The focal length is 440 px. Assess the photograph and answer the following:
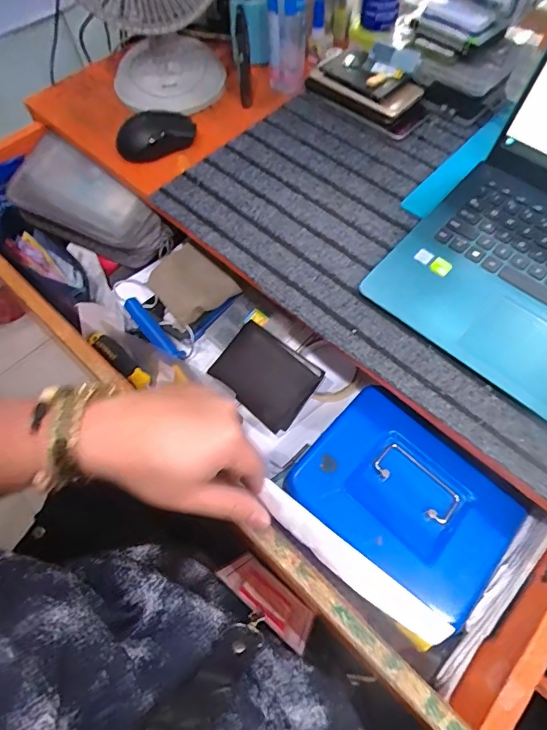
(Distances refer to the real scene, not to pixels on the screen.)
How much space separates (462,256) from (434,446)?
0.20 meters

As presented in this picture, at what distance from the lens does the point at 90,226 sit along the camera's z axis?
641mm

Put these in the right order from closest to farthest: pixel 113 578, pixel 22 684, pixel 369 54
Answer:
pixel 22 684 → pixel 113 578 → pixel 369 54

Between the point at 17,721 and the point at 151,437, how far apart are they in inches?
6.13

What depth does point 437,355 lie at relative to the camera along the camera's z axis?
41.5 centimetres

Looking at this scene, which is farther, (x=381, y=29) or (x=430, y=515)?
(x=381, y=29)

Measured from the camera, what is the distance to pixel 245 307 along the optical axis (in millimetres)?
609

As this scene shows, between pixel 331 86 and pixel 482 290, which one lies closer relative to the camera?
pixel 482 290

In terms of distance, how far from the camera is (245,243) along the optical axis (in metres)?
0.48

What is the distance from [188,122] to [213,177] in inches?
4.04

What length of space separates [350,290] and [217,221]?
6.94 inches

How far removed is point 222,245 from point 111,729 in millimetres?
416

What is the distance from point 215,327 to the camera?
0.60 meters

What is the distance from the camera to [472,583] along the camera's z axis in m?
0.39

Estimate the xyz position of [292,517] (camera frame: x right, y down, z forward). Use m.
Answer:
(0.018, 0.146, 0.418)

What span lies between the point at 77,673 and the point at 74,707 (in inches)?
0.60

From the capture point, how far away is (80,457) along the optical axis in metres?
0.29

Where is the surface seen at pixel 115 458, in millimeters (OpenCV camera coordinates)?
(-106, 63, 295)

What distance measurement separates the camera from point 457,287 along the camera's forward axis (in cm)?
42.9

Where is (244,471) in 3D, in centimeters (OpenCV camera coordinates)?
(-2.2, 8.1, 33.3)

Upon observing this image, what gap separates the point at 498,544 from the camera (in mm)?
404

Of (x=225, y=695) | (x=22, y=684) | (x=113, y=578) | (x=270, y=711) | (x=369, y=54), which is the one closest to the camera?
(x=22, y=684)
